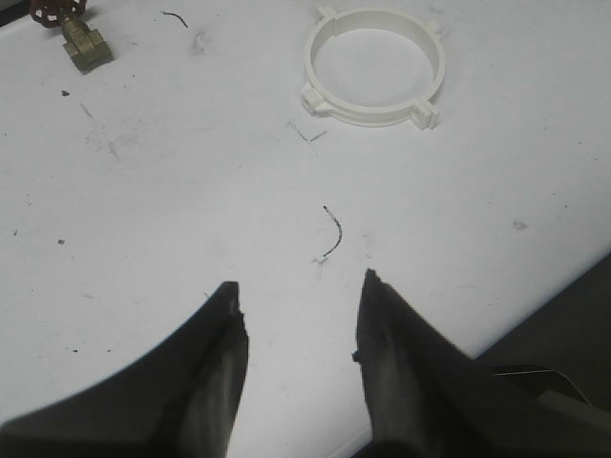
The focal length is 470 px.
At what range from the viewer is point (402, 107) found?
0.385 m

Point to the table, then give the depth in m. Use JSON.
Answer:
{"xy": [144, 191], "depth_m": 0.381}

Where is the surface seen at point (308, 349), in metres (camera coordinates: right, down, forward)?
(0.002, 0.098, 0.325)

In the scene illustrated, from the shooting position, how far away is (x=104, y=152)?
0.397m

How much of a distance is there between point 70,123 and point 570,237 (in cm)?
41.8

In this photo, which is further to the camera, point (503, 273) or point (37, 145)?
point (37, 145)

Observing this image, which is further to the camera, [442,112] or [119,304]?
[442,112]

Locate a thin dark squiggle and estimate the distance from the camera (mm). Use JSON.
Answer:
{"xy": [340, 233], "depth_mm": 361}

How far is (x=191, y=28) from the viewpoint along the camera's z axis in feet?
1.482

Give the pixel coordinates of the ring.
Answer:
[374,65]

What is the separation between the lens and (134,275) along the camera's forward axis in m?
0.351

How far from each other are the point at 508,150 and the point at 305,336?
8.81 inches

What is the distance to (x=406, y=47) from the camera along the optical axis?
0.435m

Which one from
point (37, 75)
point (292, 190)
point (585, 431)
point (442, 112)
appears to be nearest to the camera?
point (585, 431)

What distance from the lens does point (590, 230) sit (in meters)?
0.356

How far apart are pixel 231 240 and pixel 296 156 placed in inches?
3.51

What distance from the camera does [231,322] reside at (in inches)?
4.04

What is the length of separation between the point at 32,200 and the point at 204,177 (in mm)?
138

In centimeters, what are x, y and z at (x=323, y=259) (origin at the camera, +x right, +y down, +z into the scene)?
(1.3, 3.9, 35.3)

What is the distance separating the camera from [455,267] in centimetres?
34.7
